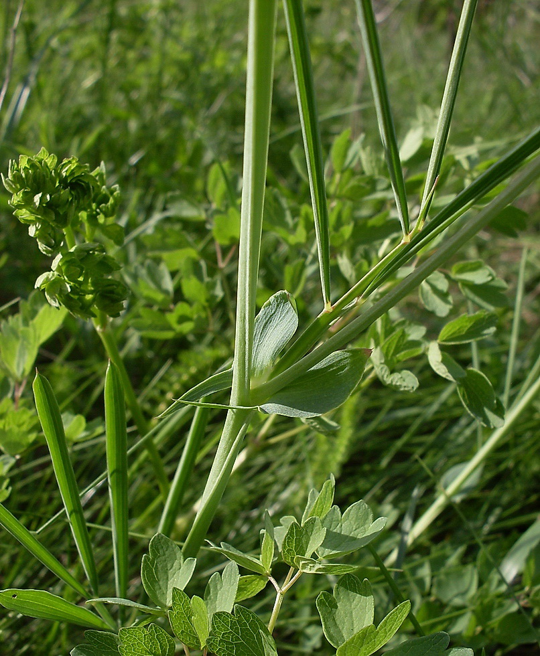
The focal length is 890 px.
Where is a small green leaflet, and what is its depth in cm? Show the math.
Pixel: (321, 386)
Endpoints: (268, 413), (370, 353)
Span in pixels = √((370 - 268)² + (413 - 353)²) = 118 px
Actual span ≈ 2.9 cm
Depth = focal length × actual span / span in pixels = 890 × 2.9 / 118 = 21.9 cm
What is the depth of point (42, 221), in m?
0.23
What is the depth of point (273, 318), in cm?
22.7
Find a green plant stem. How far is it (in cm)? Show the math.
Pixel: (132, 402)
Endpoints: (102, 318), (166, 497)
Span in pixels = √((166 - 102)² + (497 - 318)²) = 190 px
Actual span ≈ 5.9 cm
Depth = focal length × actual span / span in pixels = 890 × 5.9 / 190 = 27.6 cm
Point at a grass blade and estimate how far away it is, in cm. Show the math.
Pixel: (116, 474)
Endpoints: (110, 362), (122, 595)
Span in pixels = √((122 - 110)² + (595 - 362)²) = 233 px
Actual span ≈ 6.3 cm
Depth = focal length × actual span / span in pixels = 890 × 6.3 / 233 = 24.1 cm
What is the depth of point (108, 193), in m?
0.26
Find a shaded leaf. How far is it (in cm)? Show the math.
Pixel: (346, 609)
Endpoints: (329, 642), (364, 579)
Span in pixels = √((364 - 329)² + (642 - 579)²) = 72 px
Actual span ≈ 1.8 cm
Depth = focal length × actual span / span in pixels = 890 × 1.8 / 72 = 22.2 cm
